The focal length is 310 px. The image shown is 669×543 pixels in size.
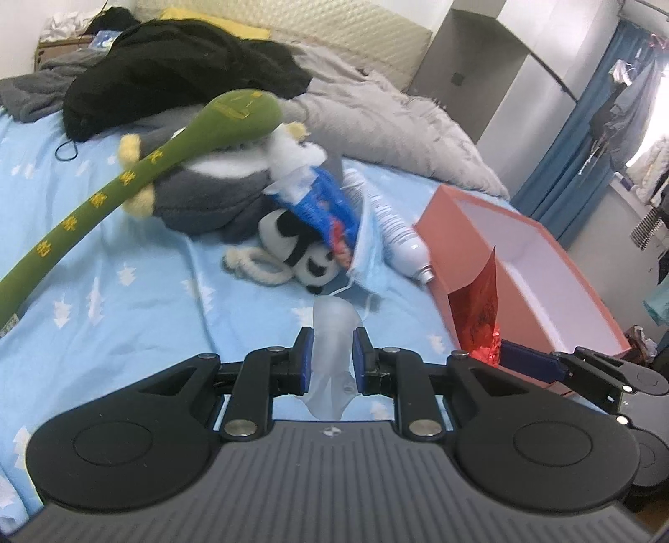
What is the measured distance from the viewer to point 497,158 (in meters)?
1.937

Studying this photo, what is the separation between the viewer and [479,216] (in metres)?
0.520

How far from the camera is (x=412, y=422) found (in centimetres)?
6.2

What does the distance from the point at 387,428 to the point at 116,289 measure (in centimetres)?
30.1

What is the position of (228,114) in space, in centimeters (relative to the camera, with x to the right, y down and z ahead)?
(-12.1, -16.9, 31.4)

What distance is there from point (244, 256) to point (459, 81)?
7.445 ft

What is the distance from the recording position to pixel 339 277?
397 millimetres

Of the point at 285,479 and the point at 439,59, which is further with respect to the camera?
the point at 439,59

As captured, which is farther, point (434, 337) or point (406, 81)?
point (406, 81)

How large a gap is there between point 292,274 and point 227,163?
0.493 feet

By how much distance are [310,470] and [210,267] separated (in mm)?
307

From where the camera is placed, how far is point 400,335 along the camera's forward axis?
362mm

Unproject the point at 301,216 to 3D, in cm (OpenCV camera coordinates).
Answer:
(-3.2, -4.6, 30.4)

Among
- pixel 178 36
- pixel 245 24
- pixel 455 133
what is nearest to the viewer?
pixel 178 36

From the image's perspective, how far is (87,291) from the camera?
231 mm

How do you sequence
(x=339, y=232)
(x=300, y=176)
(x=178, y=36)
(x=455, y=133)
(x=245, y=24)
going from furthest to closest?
(x=245, y=24) → (x=455, y=133) → (x=178, y=36) → (x=339, y=232) → (x=300, y=176)

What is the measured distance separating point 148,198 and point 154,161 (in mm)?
39

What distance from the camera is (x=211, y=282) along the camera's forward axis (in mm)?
304

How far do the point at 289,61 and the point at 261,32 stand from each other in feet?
2.887

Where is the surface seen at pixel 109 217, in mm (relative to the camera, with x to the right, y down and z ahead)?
(-273, -55, 306)

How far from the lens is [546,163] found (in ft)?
6.510

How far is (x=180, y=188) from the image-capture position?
11.52 inches

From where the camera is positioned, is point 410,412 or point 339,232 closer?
point 410,412
